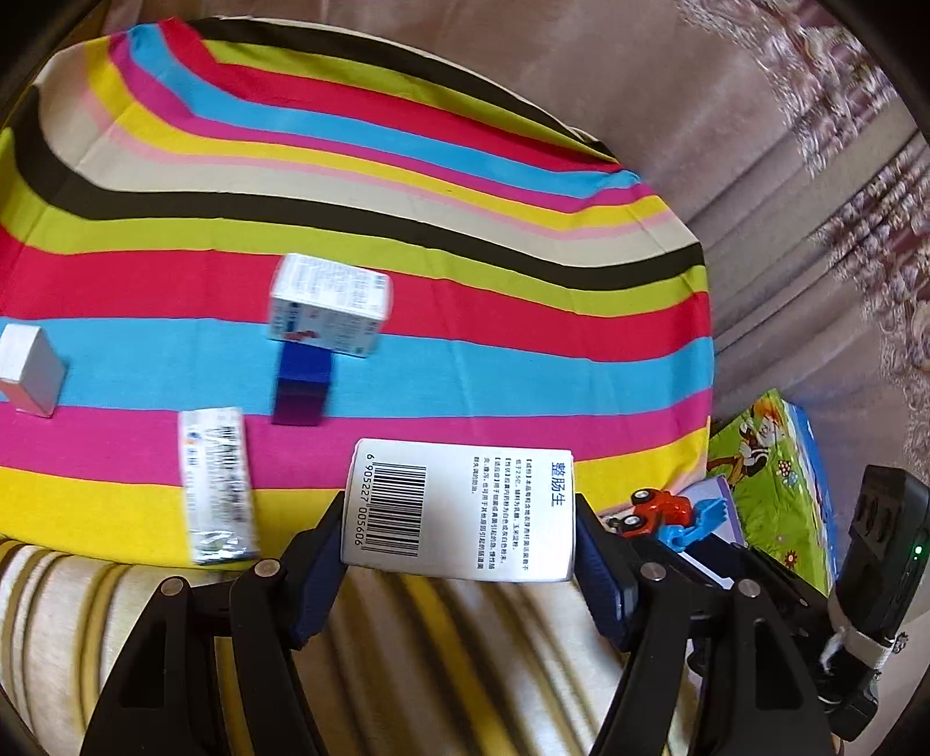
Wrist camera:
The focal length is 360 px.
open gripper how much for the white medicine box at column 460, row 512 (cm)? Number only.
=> 3.9
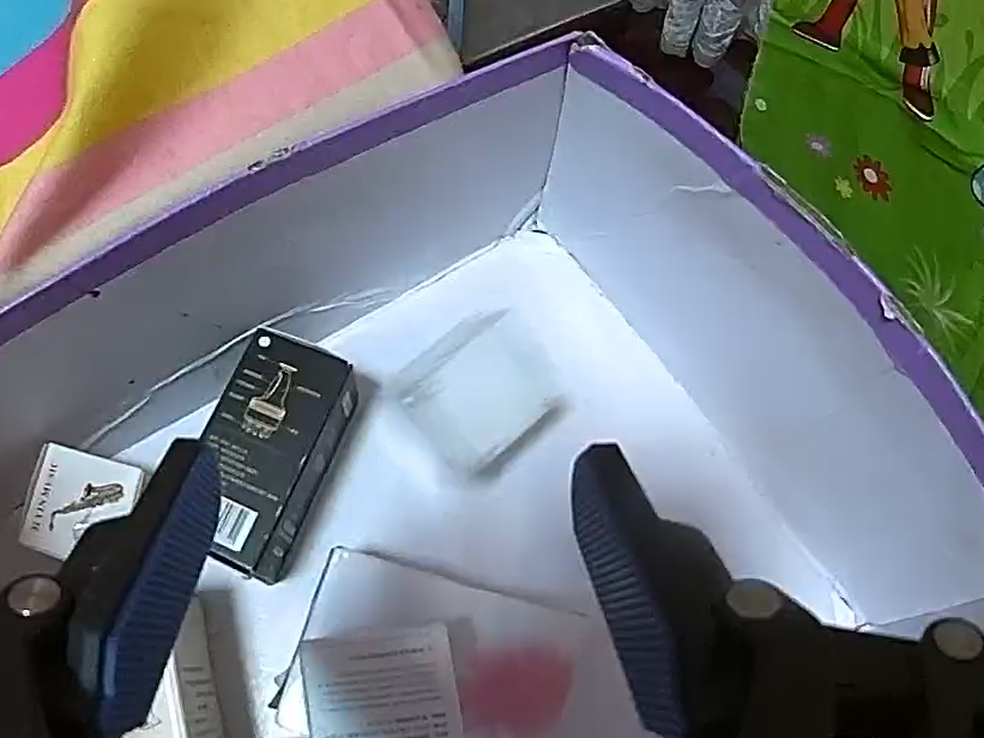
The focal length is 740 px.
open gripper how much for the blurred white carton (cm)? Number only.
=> 5.9
